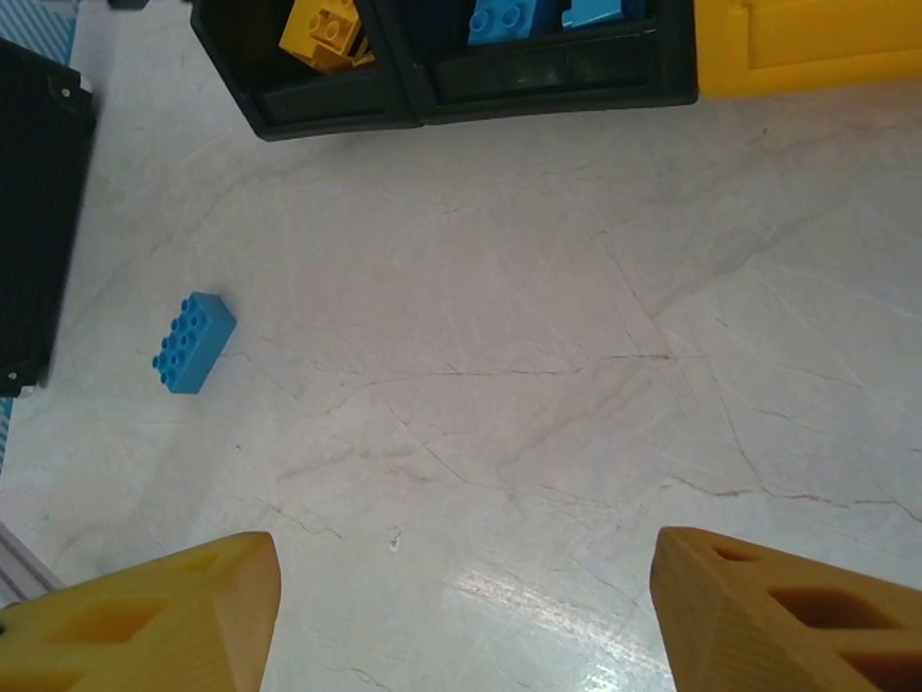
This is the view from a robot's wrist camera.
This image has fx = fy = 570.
Between the yellow bin and the blue brick near (199, 332), which is further from where the shot was taken?
The blue brick
The blue brick near (199, 332): how wide in inches?
1.5 inches
How much distance lies between the blue brick near (199, 332) and the yellow bin near (759, 46), point to point in inches?
13.0 inches
